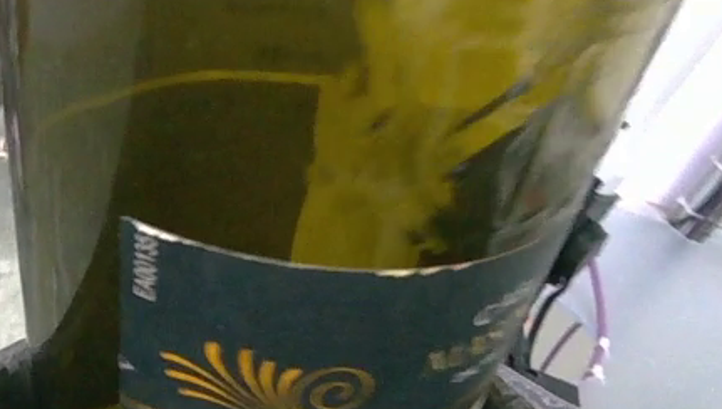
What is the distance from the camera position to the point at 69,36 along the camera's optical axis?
0.065 meters

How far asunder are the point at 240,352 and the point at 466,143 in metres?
0.031

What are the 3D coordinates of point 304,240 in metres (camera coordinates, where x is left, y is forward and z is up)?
(0.006, 0.070, -0.004)

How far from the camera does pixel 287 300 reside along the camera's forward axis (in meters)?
0.072

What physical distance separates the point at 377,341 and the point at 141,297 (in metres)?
0.025

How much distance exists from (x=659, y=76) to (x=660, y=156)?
398 mm

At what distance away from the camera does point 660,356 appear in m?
0.637

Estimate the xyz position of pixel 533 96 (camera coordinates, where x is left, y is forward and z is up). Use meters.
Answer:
(-0.015, 0.068, 0.009)

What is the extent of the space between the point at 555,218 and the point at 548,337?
53.1 centimetres

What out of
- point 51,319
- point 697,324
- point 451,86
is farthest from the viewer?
point 697,324

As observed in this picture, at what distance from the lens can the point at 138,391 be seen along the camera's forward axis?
8.1cm

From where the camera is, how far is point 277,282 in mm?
71

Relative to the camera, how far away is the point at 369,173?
68 millimetres

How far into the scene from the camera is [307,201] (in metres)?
0.068

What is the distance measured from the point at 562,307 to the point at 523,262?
569 mm

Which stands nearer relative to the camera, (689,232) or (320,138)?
(320,138)

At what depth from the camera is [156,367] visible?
7.8 cm

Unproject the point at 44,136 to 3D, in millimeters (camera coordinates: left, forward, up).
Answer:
(33, 74, 7)

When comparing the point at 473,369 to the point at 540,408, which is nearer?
the point at 473,369

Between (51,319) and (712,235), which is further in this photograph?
(712,235)

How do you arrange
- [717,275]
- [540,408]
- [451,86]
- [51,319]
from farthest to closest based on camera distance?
[717,275] > [540,408] > [51,319] > [451,86]

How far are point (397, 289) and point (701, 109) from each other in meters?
0.821

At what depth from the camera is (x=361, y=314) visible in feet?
0.241
